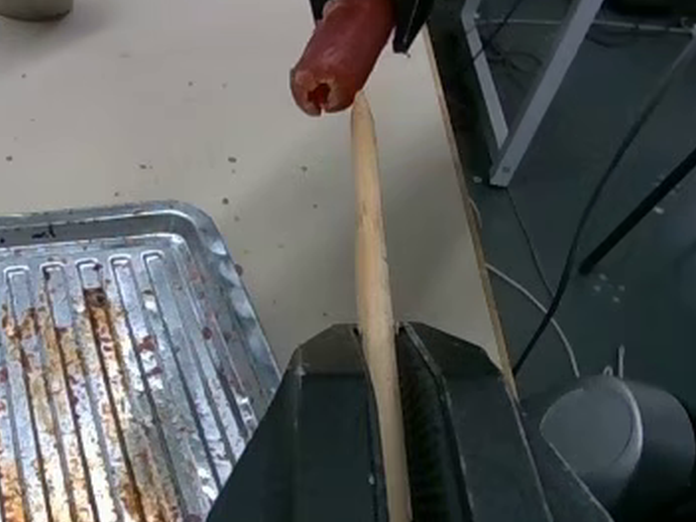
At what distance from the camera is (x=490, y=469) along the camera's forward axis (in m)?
0.066

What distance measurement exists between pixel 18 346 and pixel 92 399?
1.28 inches

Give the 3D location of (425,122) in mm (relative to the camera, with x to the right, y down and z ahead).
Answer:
(41, -74, 422)

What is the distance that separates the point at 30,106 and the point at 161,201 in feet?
0.307

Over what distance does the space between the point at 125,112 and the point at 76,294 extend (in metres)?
0.124

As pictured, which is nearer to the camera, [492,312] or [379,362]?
[379,362]

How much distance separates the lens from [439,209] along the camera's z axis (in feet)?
1.211

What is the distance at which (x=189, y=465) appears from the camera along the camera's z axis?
23.9 cm

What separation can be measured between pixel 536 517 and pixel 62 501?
19.1cm

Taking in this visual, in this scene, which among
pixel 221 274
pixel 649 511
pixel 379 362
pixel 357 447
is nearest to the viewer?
pixel 357 447

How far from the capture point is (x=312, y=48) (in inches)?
7.55

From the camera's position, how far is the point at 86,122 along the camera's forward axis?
35.3cm

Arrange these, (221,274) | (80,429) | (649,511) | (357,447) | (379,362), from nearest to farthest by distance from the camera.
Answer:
1. (357,447)
2. (379,362)
3. (80,429)
4. (221,274)
5. (649,511)

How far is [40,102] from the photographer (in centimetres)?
35.7

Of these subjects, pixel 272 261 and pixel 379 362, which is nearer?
pixel 379 362

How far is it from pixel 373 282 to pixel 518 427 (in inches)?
1.48

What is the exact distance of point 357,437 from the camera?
6.9 cm

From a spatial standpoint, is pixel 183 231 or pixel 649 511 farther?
pixel 649 511

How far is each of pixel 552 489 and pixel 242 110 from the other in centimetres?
34.3

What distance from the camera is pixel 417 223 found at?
1.172 feet

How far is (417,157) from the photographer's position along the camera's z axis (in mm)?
395

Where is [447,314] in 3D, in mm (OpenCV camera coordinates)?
(40, 22, 318)

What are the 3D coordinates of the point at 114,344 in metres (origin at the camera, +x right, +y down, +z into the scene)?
(-0.081, 0.029, 0.264)
